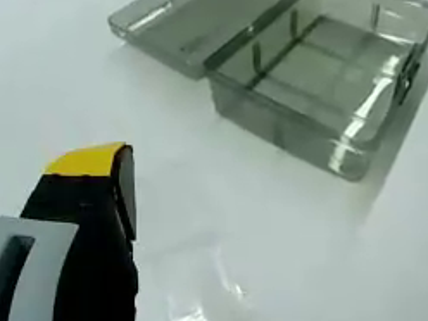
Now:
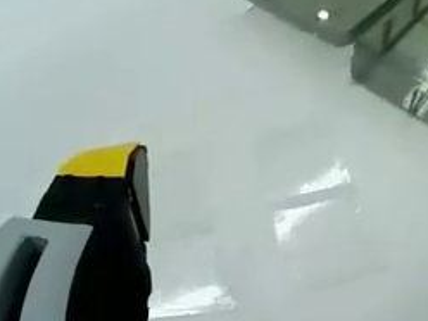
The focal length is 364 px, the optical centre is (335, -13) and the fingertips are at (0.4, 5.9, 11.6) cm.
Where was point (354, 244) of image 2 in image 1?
[223, 295]
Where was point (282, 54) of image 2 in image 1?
[152, 91]
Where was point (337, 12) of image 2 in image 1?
[199, 42]
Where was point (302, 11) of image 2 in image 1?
[173, 43]
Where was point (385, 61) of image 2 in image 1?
[256, 90]
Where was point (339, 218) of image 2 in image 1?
[205, 267]
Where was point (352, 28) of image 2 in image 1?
[208, 59]
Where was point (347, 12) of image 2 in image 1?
[209, 42]
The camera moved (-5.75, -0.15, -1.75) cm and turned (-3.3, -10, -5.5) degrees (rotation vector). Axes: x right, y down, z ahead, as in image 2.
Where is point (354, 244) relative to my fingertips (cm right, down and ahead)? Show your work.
Same point in image 1: (223, 295)
Lens distortion: too large to triangulate
Depth by eye ~ 16.3 cm
Right of the camera ~ 1.0 cm
Down from the camera ~ 14.0 cm
From the fingertips = (right, down, depth) - fingertips = (1.0, 14.0, 16.3) - (0.4, 5.9, 11.6) = (0.6, 8.1, 4.7) cm
Between the fingers? no
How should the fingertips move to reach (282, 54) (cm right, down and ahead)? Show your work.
Same point in image 1: (152, 91)
Lens distortion: too large to triangulate
Depth by eye ~ 28.4 cm
Right of the camera ~ -4.3 cm
Down from the camera ~ 5.3 cm
From the fingertips = (right, down, depth) - fingertips = (-4.3, 5.3, 28.4) - (0.4, 5.9, 11.6) = (-4.7, -0.6, 16.8) cm
Between the fingers? no
